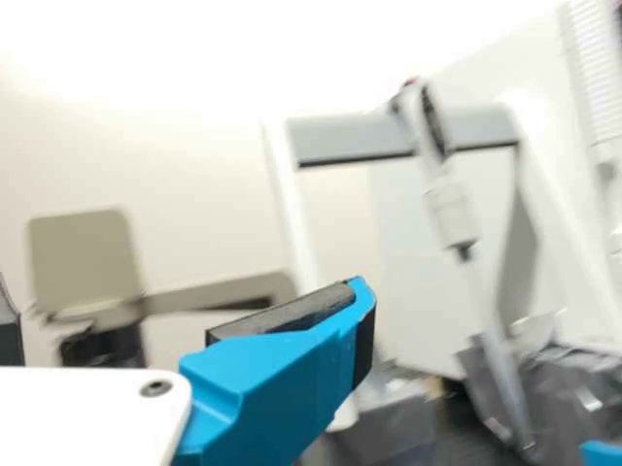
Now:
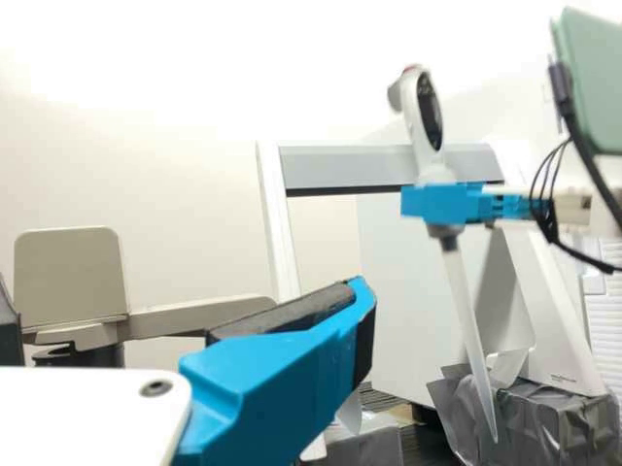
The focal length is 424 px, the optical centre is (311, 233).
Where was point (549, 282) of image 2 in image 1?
[575, 242]
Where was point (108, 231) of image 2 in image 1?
[116, 214]
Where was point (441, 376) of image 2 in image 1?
[467, 345]
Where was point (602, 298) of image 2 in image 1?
out of view
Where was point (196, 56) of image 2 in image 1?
[197, 42]
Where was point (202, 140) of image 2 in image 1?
[210, 126]
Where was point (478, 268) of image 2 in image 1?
[499, 234]
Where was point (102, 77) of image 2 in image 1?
[105, 70]
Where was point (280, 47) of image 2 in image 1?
[281, 24]
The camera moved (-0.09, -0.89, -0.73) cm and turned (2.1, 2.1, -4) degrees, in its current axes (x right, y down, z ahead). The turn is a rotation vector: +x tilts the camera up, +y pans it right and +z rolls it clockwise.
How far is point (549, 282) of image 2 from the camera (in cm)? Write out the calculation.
Match in image 1: (575, 242)
Lens distortion: small
Without the rotation = (575, 242) rotated by (-2.1, -2.1, 4) degrees = (553, 275)
Disparity in y = 275 - 282 = -7 px, too small to triangulate
Depth by eye: about 44.0 cm
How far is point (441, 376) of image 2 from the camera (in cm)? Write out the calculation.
Match in image 1: (467, 345)
Lens distortion: small
Without the rotation = (467, 345) rotated by (-2.1, -2.1, 4) degrees = (443, 370)
Disparity in y = 370 - 376 = -6 px, too small to triangulate
Depth by eye: about 59.9 cm
